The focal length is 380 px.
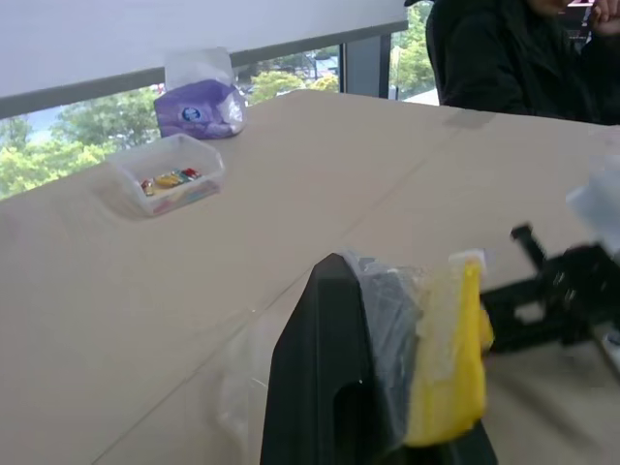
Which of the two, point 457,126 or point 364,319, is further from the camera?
point 457,126

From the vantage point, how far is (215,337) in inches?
9.73

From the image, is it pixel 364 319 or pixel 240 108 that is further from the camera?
pixel 240 108

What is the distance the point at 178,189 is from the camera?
0.40 metres

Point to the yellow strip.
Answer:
[449,358]

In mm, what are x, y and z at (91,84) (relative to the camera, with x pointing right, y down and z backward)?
(-366, -249, -616)

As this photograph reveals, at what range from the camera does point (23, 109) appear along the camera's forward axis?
1.844 ft

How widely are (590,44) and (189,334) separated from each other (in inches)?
42.01

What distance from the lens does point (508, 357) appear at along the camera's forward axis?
0.671 ft

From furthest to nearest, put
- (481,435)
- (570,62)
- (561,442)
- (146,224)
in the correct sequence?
(570,62)
(146,224)
(561,442)
(481,435)

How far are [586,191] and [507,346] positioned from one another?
8.5 centimetres

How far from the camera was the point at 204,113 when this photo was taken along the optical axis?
1.803 feet

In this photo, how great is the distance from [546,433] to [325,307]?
0.561ft

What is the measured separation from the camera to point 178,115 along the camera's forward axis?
53.7 cm

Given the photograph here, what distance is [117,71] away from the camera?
63.5 centimetres

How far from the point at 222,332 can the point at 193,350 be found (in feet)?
0.07

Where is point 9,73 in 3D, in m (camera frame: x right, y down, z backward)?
(-0.426, -0.227, -0.521)

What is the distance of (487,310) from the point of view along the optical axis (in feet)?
0.63
